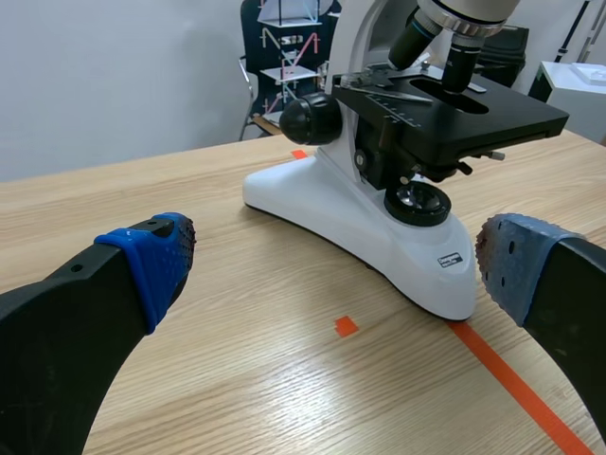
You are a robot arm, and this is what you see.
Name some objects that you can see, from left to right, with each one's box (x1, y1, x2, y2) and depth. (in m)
- black chair: [240, 0, 340, 140], 1.251 m
- white microscope: [243, 0, 568, 320], 0.272 m

